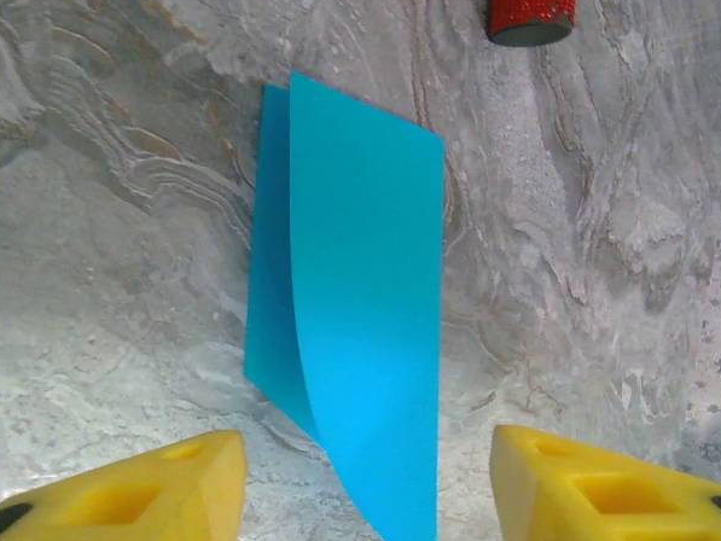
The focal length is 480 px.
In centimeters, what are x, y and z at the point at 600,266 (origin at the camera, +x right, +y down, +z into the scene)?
(18.5, -0.3, 36.3)

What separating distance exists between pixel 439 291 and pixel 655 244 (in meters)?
0.34

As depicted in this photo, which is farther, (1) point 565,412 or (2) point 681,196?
(2) point 681,196

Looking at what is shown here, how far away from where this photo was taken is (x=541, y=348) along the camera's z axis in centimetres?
31.4

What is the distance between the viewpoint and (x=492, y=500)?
29.2 centimetres

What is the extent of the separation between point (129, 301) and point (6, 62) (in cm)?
6.8

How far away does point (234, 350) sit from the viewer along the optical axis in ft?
0.54

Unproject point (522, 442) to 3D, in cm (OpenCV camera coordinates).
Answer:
(2.8, 2.9, 8.0)

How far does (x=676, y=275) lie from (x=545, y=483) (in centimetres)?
53.3

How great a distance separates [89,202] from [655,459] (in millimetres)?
602

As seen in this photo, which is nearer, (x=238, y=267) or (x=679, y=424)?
(x=238, y=267)

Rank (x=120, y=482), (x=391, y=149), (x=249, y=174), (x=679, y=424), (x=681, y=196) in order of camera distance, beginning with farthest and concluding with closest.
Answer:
(x=679, y=424)
(x=681, y=196)
(x=391, y=149)
(x=249, y=174)
(x=120, y=482)

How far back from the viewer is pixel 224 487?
0.264ft

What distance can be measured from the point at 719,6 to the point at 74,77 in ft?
2.05

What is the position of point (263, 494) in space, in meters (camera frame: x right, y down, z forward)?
(-0.037, 0.085, 0.179)

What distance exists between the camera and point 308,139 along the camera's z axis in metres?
0.16

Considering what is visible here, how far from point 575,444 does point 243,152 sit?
13.0 centimetres

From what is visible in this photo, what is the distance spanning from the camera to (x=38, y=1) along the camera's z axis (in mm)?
118

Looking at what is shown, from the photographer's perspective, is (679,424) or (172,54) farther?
(679,424)

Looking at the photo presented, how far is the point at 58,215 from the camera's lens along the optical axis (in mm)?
126

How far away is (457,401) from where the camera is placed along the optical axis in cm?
25.6

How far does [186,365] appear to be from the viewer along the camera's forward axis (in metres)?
0.15

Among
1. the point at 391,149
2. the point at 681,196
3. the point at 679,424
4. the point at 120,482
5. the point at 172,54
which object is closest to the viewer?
the point at 120,482
